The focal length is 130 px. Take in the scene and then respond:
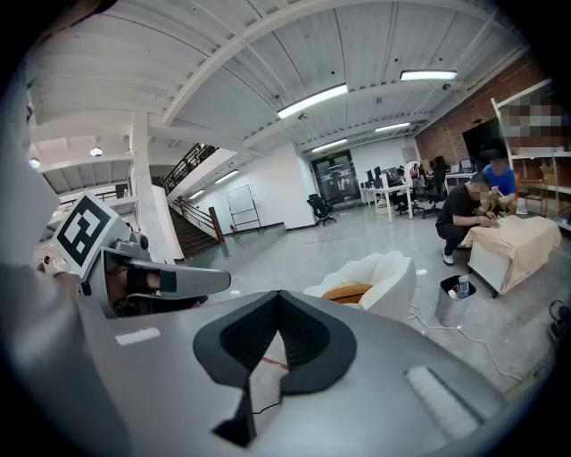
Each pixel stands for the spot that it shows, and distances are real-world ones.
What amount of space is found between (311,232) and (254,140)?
9.279 ft

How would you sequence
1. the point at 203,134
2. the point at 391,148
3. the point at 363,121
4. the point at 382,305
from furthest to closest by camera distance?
the point at 391,148 > the point at 363,121 > the point at 203,134 > the point at 382,305

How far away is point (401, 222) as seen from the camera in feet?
7.502

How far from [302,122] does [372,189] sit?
2.584 meters

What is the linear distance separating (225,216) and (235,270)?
3761 mm

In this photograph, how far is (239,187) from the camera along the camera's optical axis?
4.745m

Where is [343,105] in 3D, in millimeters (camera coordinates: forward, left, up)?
(2394, -1421, 2830)

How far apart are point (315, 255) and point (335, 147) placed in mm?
4822

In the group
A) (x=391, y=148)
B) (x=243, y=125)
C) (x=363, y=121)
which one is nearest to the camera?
(x=243, y=125)

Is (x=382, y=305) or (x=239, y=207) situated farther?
(x=239, y=207)

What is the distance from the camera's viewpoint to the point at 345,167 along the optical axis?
510.1 cm

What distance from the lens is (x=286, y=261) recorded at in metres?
2.303

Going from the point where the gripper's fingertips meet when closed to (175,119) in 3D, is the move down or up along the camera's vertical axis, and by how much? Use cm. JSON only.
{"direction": "up", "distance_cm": 189.7}

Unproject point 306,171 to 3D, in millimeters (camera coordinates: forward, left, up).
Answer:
(4541, -809, 1912)

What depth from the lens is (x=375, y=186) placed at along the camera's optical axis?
118.64 inches

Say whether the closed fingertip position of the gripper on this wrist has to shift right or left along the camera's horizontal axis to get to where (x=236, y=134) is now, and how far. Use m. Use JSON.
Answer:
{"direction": "left", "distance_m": 1.107}

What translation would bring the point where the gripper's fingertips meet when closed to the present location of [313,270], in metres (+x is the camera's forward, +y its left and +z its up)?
(1.647, -0.413, -0.544)

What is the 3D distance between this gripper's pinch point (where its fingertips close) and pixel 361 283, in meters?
1.073

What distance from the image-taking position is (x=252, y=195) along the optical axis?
4668 millimetres

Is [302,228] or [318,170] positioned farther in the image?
[318,170]

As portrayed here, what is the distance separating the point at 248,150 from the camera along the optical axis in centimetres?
333.8

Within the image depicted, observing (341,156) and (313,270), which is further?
(341,156)

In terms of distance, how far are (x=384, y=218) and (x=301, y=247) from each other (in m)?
2.250

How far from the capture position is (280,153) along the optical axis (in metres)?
4.089

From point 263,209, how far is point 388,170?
386.8cm

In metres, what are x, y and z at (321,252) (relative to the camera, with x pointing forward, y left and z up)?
(2.240, -0.652, -0.450)

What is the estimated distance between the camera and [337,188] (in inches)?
214.12
